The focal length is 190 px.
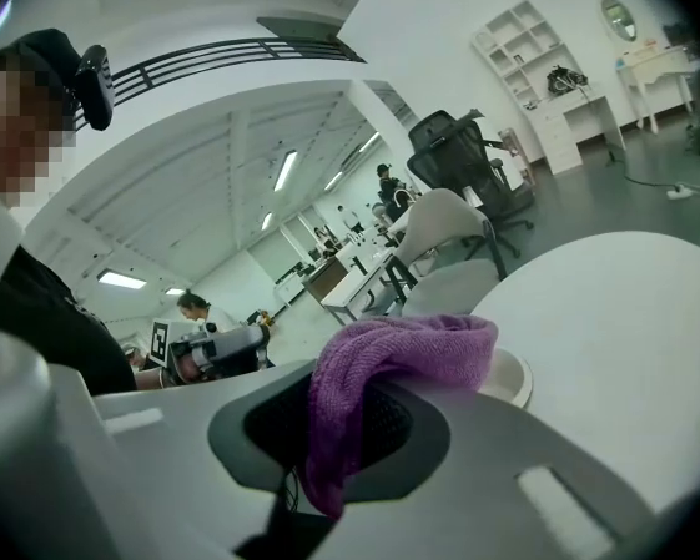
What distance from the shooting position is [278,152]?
9.369 ft

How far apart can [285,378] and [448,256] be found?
2151 mm

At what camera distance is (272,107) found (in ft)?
5.849

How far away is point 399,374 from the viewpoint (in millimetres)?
88

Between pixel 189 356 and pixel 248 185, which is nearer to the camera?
pixel 189 356

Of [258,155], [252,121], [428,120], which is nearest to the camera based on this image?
[428,120]

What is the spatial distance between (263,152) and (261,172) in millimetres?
555

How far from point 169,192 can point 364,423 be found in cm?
308.7

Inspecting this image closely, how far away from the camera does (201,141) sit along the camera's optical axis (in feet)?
4.770

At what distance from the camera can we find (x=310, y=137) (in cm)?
304.1

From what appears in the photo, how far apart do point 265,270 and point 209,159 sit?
9.919ft

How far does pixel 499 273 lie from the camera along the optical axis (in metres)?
0.655

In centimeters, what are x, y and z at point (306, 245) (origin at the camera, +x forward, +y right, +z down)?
(451.9, -107.5, -86.2)

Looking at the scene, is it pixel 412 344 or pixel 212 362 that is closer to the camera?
pixel 412 344

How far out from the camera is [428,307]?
814 millimetres

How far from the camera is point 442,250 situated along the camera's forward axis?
2.101 metres

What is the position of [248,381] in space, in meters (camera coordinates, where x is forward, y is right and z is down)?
(0.072, -0.044, 0.046)

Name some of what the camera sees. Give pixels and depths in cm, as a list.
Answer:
- purple terry cloth (402, 347): 8.7 cm
